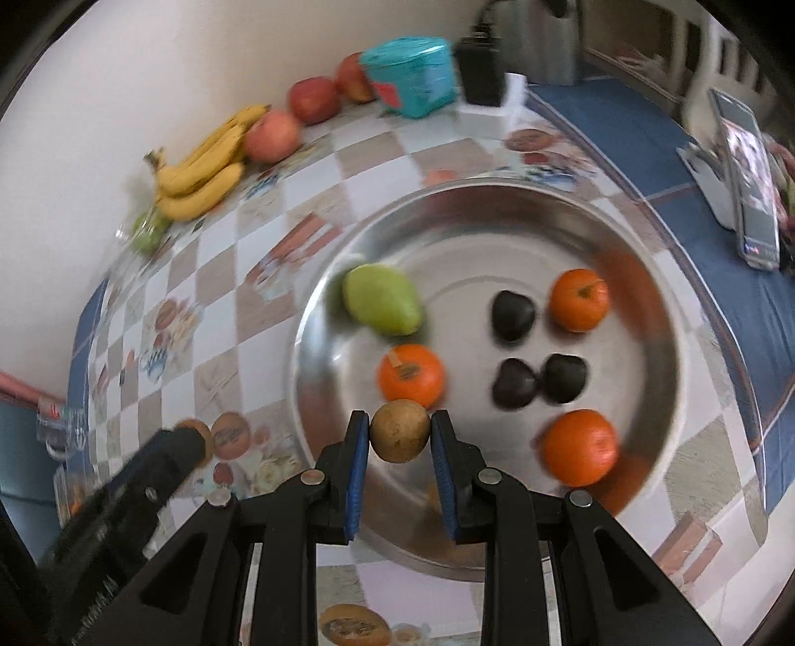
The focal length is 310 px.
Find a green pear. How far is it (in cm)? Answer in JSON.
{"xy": [382, 305], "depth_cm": 16.7}
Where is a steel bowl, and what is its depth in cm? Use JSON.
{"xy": [617, 269], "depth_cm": 14.5}
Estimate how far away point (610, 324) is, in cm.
15.1
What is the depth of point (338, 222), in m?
0.24
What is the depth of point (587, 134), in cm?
20.0
